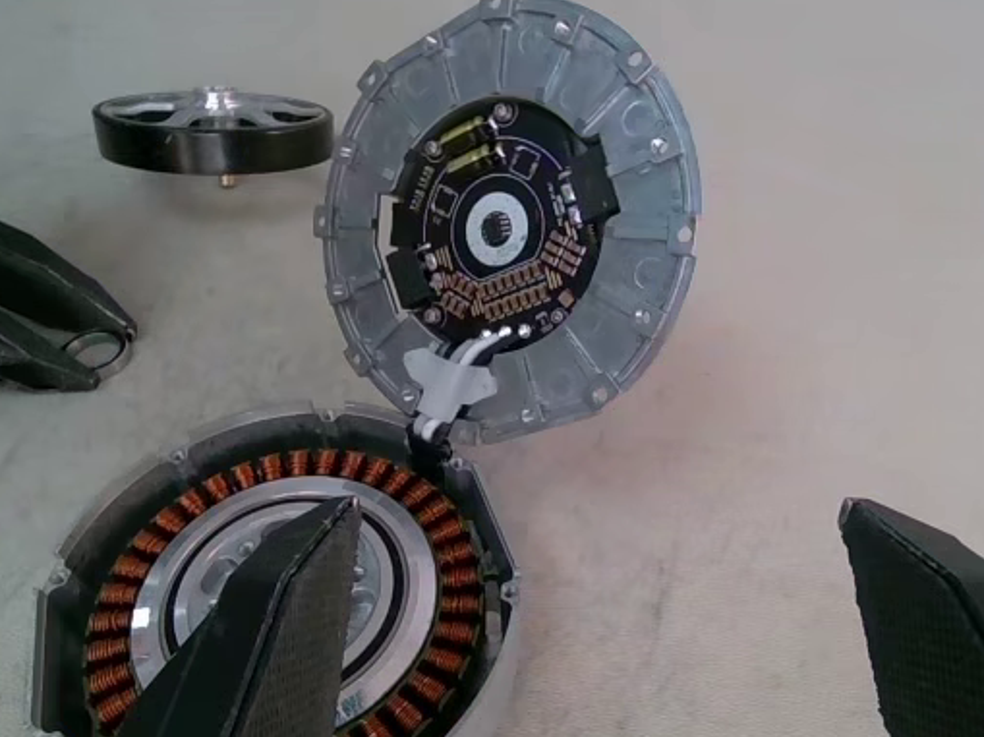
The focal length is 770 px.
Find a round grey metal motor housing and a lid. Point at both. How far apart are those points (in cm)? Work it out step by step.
Round grey metal motor housing: pixel (548, 53), depth ≈ 14.0 cm
Lid: pixel (509, 213), depth ≈ 15.1 cm
Difference in the image plane ≈ 2.8 cm
Depth difference = 15.1 − 14.0 = 1.1 cm
Total distance = √(difference in the image plane² + depth difference²) = √(2.8² + 1.1²) = 3.0 cm
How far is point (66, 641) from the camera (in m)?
0.137
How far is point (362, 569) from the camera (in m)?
0.145
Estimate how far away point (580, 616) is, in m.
0.164
